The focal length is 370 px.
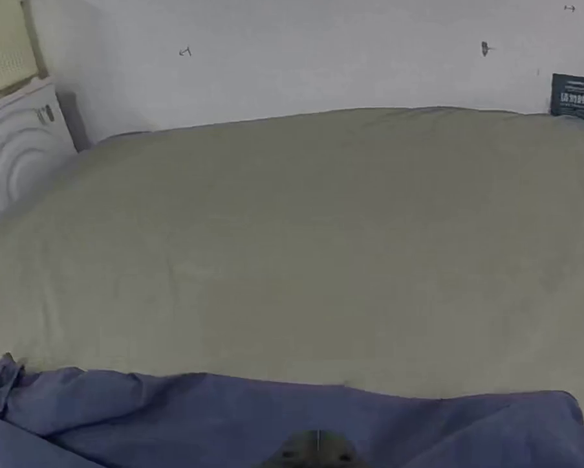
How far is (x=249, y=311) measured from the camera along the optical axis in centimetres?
38.7

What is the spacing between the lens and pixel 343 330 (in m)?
0.343

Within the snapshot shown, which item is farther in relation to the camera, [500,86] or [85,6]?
[85,6]

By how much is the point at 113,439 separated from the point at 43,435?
0.087 metres

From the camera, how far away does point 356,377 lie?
295mm

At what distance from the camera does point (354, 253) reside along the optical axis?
442mm

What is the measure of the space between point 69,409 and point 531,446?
370 mm

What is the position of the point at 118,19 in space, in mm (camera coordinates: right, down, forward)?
(-671, -830, 1171)

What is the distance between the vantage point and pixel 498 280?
1.168ft

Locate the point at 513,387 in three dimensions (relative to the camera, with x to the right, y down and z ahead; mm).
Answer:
(185, 125, 251)

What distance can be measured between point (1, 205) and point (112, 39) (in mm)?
739

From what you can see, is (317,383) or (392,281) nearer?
(317,383)

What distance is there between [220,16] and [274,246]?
3.228ft

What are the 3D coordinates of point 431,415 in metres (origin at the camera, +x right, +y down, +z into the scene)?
(0.105, 0.137, 0.241)

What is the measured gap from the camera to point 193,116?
1319 mm

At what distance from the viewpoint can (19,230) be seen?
76.1 centimetres

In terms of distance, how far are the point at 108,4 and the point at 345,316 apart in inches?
57.85

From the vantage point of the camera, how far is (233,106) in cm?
125.0

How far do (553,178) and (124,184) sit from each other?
0.895 m

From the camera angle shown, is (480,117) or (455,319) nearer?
(455,319)

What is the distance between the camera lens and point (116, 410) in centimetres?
27.6

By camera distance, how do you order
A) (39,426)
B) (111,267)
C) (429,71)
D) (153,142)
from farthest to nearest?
(153,142), (429,71), (111,267), (39,426)

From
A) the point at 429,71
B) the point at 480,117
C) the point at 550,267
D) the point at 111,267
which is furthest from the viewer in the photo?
the point at 429,71
